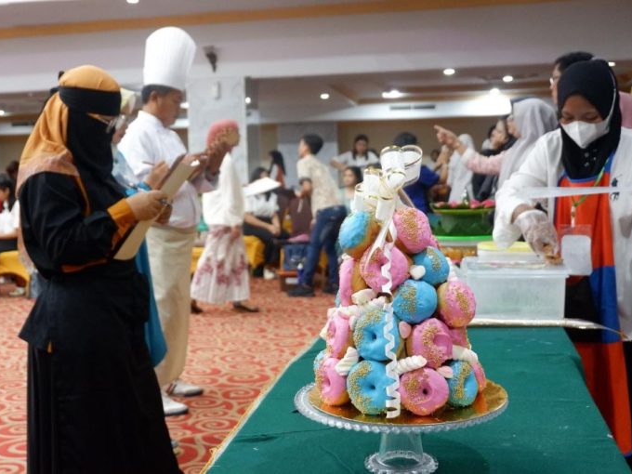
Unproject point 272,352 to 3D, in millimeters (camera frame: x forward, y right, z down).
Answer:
(4156, -253, 676)

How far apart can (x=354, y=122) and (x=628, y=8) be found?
9.08 meters

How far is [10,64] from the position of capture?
25.5ft

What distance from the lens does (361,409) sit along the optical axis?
88cm

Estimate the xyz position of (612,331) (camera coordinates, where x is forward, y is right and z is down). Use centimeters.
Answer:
(169, 71, 22)

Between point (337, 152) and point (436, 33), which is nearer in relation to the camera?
point (436, 33)

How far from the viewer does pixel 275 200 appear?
7675 millimetres

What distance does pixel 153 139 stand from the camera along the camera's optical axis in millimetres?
2821

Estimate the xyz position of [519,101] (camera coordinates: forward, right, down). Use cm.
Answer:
(329, 94, -62)

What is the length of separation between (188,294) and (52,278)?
128 centimetres

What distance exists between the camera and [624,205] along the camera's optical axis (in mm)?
1722

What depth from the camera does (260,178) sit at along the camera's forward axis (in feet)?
24.3

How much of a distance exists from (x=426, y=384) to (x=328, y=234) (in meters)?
5.37

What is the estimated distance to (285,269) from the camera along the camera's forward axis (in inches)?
263

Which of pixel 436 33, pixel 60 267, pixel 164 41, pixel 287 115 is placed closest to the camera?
pixel 60 267

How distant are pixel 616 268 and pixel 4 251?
610 cm

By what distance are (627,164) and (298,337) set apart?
10.1 feet

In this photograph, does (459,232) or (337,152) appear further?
(337,152)

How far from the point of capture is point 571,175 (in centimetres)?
182

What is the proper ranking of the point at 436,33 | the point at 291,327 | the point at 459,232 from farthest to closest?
the point at 436,33 → the point at 291,327 → the point at 459,232

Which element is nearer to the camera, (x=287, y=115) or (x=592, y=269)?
(x=592, y=269)

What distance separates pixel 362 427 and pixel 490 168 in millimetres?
3094

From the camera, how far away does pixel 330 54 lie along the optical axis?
7.10 m
